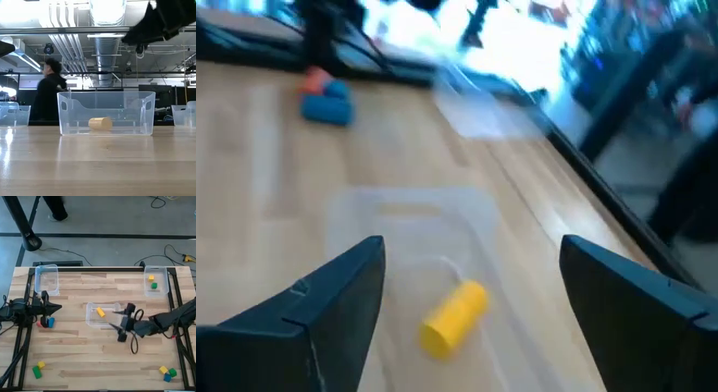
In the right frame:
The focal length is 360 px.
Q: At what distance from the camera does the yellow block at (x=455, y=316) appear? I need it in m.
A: 0.270 m
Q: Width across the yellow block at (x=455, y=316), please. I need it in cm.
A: 3.1 cm
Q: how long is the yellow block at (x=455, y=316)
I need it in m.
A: 0.068 m
